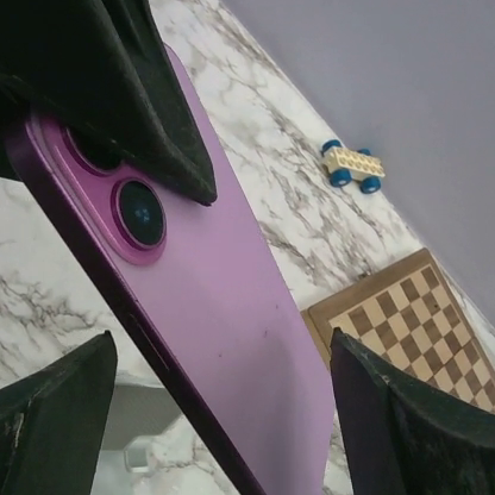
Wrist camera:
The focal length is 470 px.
Is the purple-cased phone at column 186, row 274 positioned less than 5.7 centimeters from the arm's fingertips? (Y/N)
=> Y
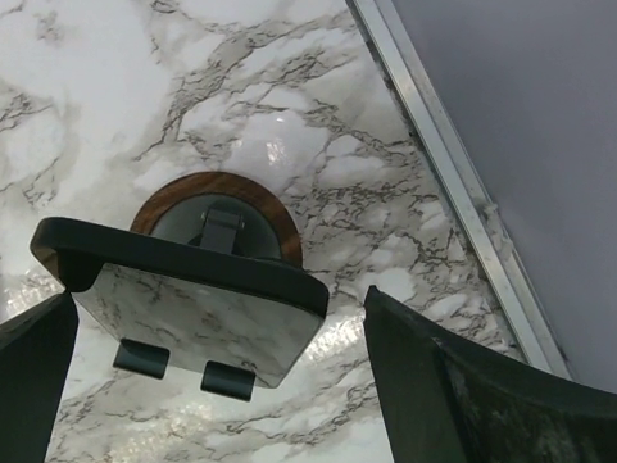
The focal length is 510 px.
Is the round wood-based stand at column 194, row 210 positioned less than 20 centimeters from the arm's fingertips? (Y/N)
=> Y
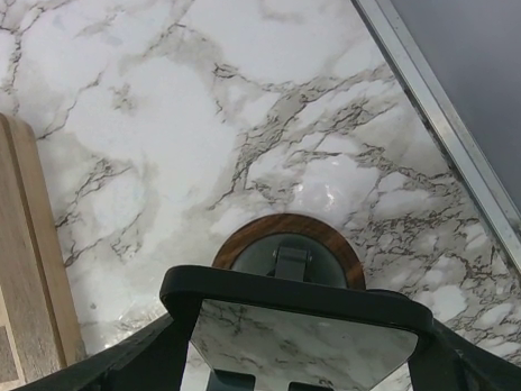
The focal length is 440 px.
Is the chessboard at column 16, row 329 positioned less than 30 centimeters from the arm's fingertips? (Y/N)
=> Y
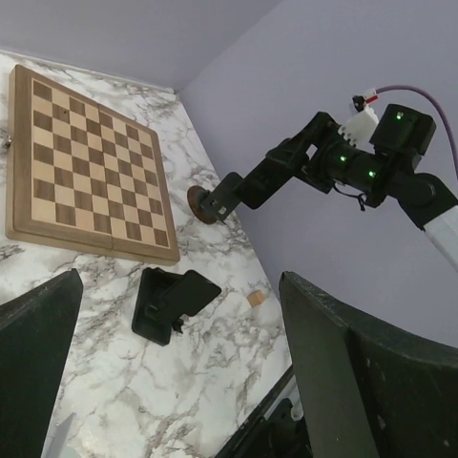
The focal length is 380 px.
Is the stand at column 168, row 296 positioned less than 70 centimeters from the arm's fingertips? (Y/N)
=> Y
